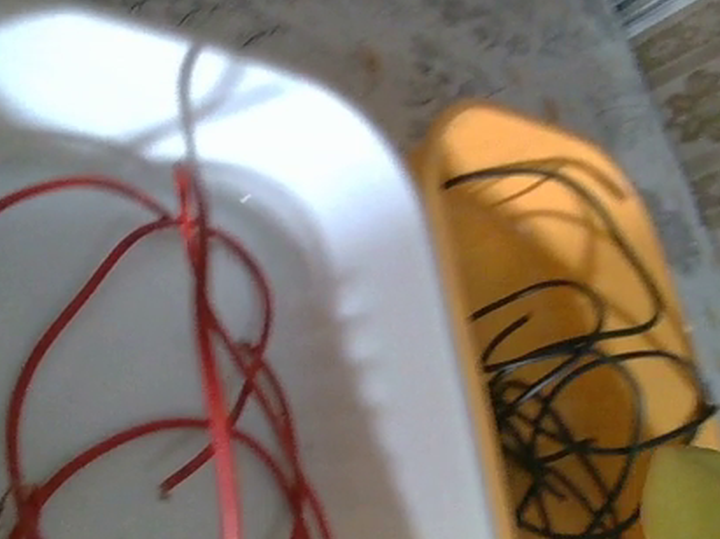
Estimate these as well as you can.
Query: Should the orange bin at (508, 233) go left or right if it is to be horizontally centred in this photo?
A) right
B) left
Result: B
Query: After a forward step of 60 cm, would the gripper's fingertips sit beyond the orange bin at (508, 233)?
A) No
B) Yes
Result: B
